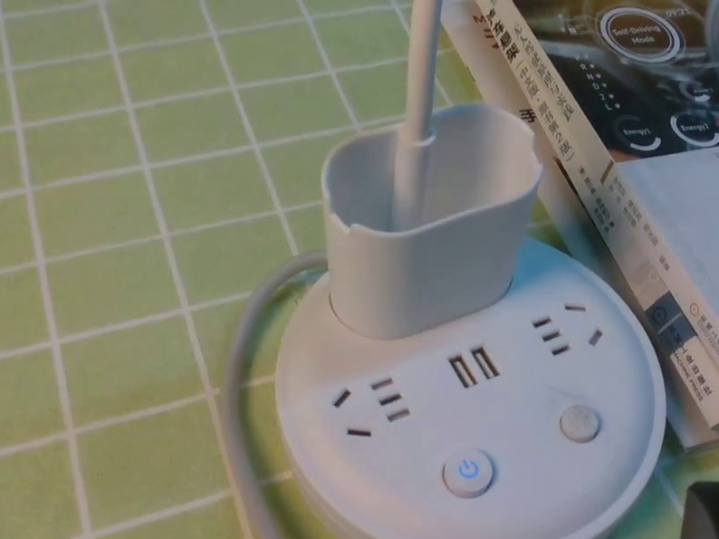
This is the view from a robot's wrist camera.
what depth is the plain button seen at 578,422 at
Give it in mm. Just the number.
272
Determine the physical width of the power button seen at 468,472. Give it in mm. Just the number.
16
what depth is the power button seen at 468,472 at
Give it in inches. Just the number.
10.2
